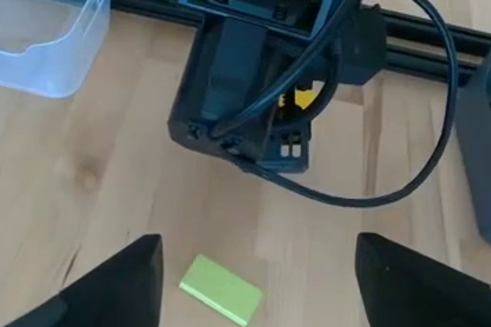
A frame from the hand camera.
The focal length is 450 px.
What distance along the pointing axis separates the jaws from the light green block at (222, 291) (cm)?
20.2 centimeters
Is the light green block at (222, 291) left or right of the gripper, and by how much (cm)?
Left: 1.4 centimeters
vertical distance from gripper axis to the light green block at (222, 291) (end-effector frame) (cm)?
Down: 14.9 centimeters
